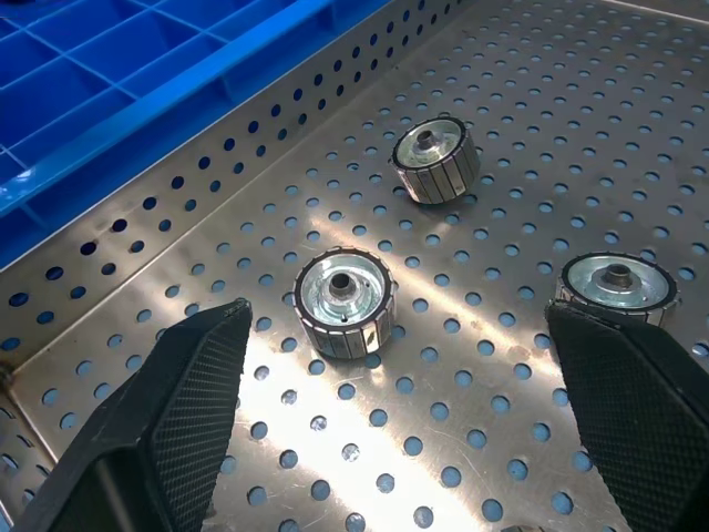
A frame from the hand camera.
farther from camera: the spot at pixel (664, 174) or the spot at pixel (492, 443)?
Answer:
The spot at pixel (664, 174)
Say the depth of the spot at pixel (104, 34). (Unit: centimetres) Don't use digits.
Answer:
Twenty-six centimetres
What is the depth value of the spot at pixel (639, 216) in centimetres? Don't use digits.
Answer:
Twenty-one centimetres
Give me the depth of the spot at pixel (562, 259). (Unit: centimetres) Don't use digits.
Answer:
Twenty centimetres
The spot at pixel (438, 114) or the spot at pixel (167, 399): which one is farther away from the camera?
Answer:
The spot at pixel (438, 114)
What is the Euclidean distance between the spot at pixel (104, 34) and the spot at pixel (492, 443) in centimetres? Don't use digits.
Answer:
Thirty centimetres
Give the 3D distance separating the spot at pixel (562, 259) and the spot at pixel (438, 114). (Unit: centimetres) Don't use digits.
Answer:
Twelve centimetres
